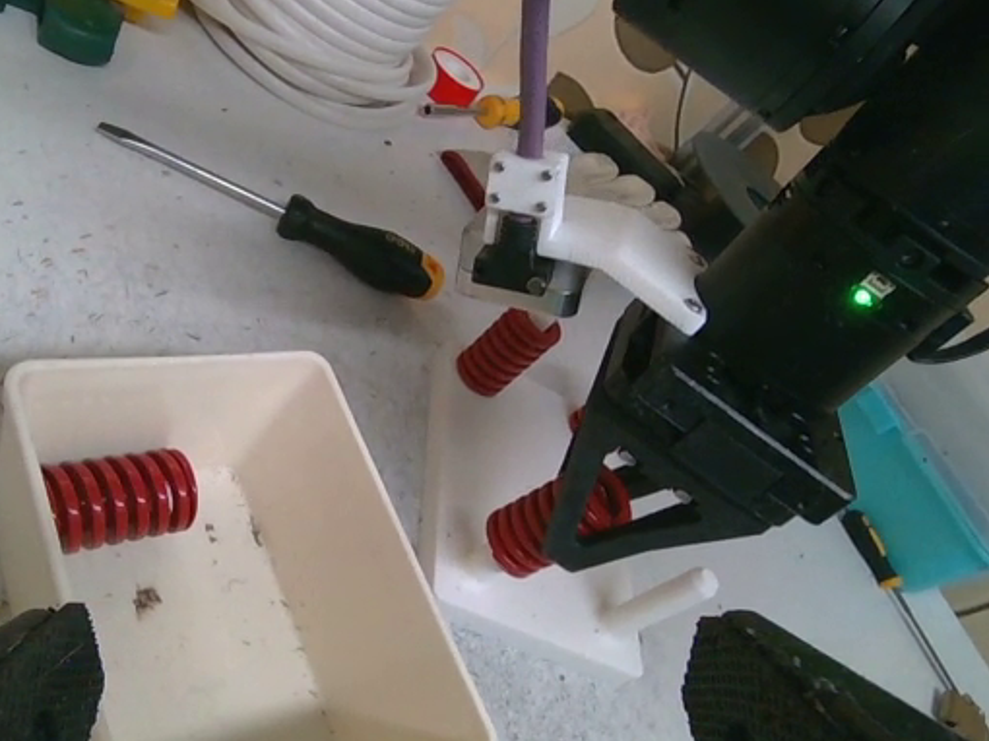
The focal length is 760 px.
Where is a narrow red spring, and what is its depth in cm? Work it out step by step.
Pixel: (119, 497)
Opposite edges: (115, 457), (130, 539)
Size in pixels = √((130 − 115)² + (539 − 457)²) = 83 px
True size ≈ 2.8 cm
Distance = focal length × true size ÷ size in pixels = 760 × 2.8 ÷ 83 = 25.6 cm
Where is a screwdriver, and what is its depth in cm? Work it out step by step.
Pixel: (377, 255)
Opposite edges: (112, 124), (439, 288)
Size in pixels = √((439 − 112)² + (288 − 124)²) = 366 px
True size ≈ 19.2 cm
Distance = focal length × true size ÷ size in pixels = 760 × 19.2 ÷ 366 = 39.9 cm
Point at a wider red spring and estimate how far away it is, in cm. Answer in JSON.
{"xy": [520, 524], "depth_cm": 28.3}
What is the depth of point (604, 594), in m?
0.37
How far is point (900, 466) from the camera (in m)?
0.58
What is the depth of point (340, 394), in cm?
26.4
